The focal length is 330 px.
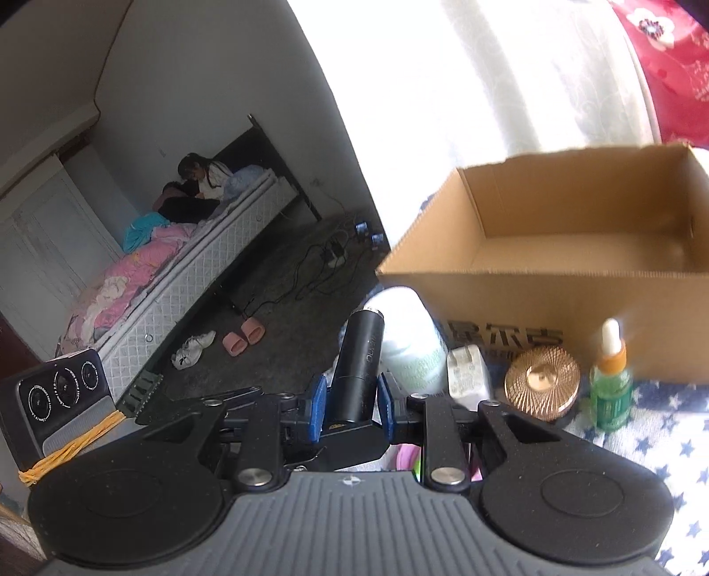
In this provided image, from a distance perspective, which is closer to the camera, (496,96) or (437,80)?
(437,80)

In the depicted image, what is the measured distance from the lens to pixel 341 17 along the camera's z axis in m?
0.420

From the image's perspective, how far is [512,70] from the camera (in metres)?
0.734

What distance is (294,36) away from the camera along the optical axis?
1474 millimetres

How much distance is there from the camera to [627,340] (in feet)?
0.506

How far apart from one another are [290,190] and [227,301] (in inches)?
36.16

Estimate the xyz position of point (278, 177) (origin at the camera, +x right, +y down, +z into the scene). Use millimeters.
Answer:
(-518, -871, 2182)

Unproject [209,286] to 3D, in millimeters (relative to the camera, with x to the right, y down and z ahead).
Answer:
(-822, -85, 1786)

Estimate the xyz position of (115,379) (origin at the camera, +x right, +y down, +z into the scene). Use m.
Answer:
(-1.189, 0.390, 1.325)

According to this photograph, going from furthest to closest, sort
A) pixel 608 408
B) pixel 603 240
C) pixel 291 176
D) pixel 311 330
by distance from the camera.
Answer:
pixel 291 176 > pixel 311 330 > pixel 603 240 > pixel 608 408

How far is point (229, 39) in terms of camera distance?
5.221ft

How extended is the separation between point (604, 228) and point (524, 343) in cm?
21.3

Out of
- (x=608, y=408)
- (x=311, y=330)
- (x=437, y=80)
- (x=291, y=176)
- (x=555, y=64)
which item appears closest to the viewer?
(x=608, y=408)

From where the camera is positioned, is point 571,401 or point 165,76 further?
point 165,76

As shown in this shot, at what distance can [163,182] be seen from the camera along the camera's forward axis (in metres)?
2.915

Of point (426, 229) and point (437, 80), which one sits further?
point (437, 80)

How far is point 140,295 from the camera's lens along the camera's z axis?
1.558 metres

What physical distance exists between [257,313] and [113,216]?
9.911ft

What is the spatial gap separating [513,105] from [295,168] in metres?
1.724

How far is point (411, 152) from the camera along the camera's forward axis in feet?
1.949

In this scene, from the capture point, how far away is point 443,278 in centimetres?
23.3

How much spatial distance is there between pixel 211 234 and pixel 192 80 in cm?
137.8

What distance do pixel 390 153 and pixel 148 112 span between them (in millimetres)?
3041
